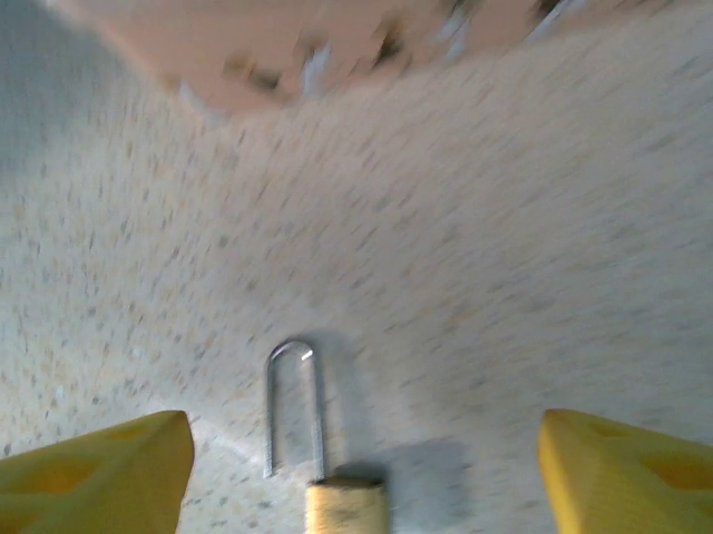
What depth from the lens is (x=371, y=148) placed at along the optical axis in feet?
0.61

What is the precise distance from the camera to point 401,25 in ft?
0.51

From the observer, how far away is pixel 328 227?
0.606 feet

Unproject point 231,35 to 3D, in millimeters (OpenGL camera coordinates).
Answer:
(-43, 80, -147)

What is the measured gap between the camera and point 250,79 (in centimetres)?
17.3

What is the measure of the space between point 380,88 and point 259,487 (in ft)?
0.57

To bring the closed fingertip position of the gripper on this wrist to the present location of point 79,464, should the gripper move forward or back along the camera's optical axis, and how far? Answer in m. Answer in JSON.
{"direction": "back", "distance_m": 0.021}

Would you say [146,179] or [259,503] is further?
[146,179]

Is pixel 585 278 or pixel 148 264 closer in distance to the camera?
pixel 585 278

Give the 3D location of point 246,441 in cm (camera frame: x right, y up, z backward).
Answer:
(-4.6, -7.0, -17.8)

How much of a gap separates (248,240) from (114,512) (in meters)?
0.13

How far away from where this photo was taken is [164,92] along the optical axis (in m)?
0.21

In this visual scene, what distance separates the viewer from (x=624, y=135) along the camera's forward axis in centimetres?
17.0

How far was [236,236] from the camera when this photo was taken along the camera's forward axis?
191mm

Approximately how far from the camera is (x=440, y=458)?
6.51 inches

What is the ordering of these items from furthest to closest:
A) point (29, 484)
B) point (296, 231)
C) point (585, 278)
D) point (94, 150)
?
1. point (94, 150)
2. point (296, 231)
3. point (585, 278)
4. point (29, 484)

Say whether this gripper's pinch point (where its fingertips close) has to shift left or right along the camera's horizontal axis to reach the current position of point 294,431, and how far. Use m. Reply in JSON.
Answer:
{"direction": "left", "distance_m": 0.027}

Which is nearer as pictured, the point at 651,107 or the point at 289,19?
the point at 289,19

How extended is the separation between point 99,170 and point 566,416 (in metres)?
0.22

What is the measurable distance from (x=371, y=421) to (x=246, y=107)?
5.69 inches

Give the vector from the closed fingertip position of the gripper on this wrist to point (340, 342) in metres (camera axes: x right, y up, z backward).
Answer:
(-0.009, 0.006, -0.084)

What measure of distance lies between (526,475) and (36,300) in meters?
0.23

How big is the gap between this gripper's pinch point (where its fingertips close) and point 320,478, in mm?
93

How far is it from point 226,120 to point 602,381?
19.0 centimetres

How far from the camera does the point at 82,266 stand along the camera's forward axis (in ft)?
0.66

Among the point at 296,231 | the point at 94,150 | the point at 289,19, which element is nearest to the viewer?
the point at 289,19

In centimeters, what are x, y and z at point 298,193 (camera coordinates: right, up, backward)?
(-2.6, 3.4, -18.9)
